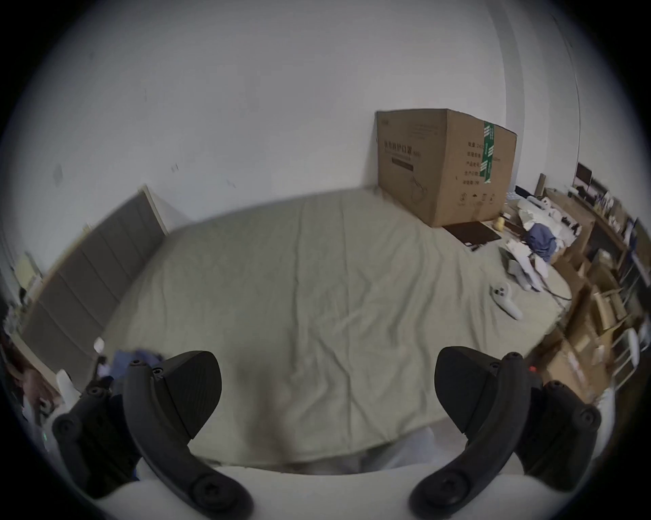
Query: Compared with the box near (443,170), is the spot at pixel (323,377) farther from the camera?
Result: No.
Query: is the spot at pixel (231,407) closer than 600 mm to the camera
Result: Yes.
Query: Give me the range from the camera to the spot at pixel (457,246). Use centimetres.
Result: 62.3 cm.
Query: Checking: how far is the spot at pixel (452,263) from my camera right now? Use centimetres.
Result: 55.7 cm.
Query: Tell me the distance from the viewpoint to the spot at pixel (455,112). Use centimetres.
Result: 43.9 cm.
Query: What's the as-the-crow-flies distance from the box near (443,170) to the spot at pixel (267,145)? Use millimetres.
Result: 898 mm.
